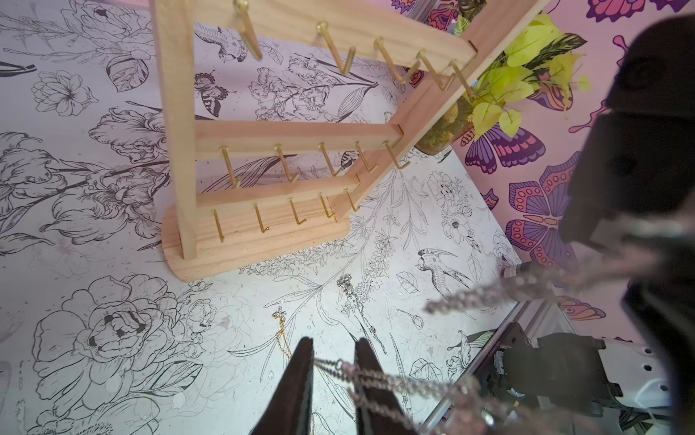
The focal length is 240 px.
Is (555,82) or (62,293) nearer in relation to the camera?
(62,293)

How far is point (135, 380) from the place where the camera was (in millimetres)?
226

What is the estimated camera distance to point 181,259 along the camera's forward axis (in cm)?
27.1

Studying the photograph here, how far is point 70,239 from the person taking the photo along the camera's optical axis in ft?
0.799

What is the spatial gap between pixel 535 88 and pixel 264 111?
20.66 inches

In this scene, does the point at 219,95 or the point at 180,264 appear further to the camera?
the point at 219,95

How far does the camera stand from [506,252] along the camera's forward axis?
58.9 centimetres

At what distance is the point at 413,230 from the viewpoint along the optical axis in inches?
18.64

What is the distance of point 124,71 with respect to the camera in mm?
337

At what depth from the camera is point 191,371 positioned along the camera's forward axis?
247 millimetres

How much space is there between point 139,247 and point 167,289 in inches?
2.11

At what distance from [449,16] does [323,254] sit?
2.265 ft

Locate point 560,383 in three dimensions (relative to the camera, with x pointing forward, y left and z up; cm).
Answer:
(33.5, -30.9, -21.8)

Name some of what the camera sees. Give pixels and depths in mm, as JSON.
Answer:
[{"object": "table", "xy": [375, 248], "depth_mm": 415}, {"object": "small charm", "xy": [281, 328], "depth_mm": 300}]

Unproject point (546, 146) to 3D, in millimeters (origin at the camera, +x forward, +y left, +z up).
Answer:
(548, -474, 140)

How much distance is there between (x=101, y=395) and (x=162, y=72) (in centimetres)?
26.8

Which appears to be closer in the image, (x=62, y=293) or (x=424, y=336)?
(x=62, y=293)

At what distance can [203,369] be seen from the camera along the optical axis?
0.252 meters
